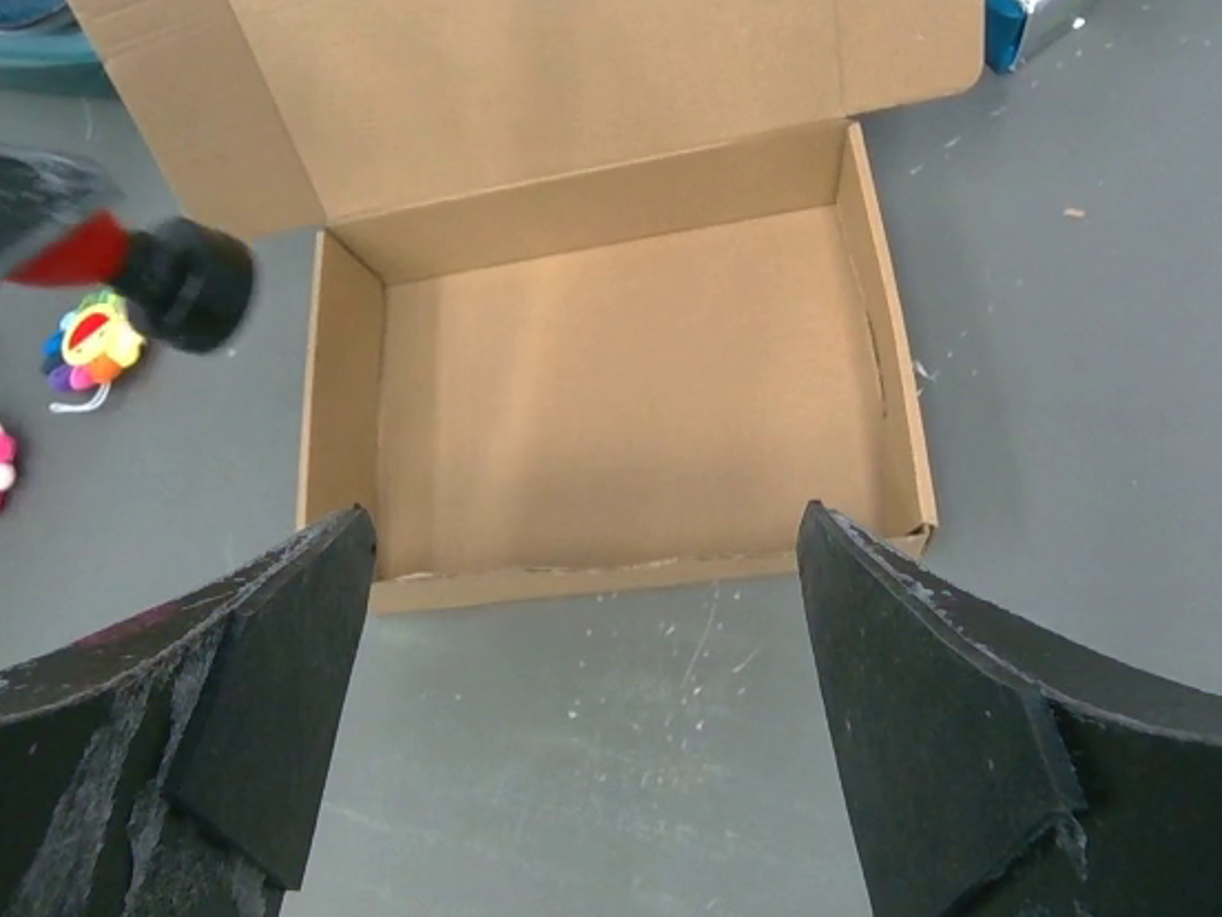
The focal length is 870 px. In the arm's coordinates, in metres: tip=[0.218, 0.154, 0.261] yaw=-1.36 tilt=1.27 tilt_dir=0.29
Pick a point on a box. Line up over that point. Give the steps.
Box: pixel (554, 100)
Going straight down, the gripper lands at: (739, 668)
Error right in the picture: about -0.057 m
Error up in the picture: about 0.233 m
Picture right, in the arm's axes = (cos(yaw), sin(yaw)) = (cos(-1.36), sin(-1.36)) = (0.209, -0.978)
Picture up, in the arm's axes = (-sin(yaw), cos(yaw)) = (0.978, 0.209)
Move = error right * picture right + error up * picture up = -0.057 * (0.209, -0.978) + 0.233 * (0.978, 0.209) = (0.216, 0.104) m
Target = tip + move = (0.218, 0.154) + (0.216, 0.104) = (0.434, 0.258) m
Length of the move = sqrt(0.216^2 + 0.104^2) = 0.240 m
Lined up already (within 0.02 m)? 0.240 >= 0.02, so no
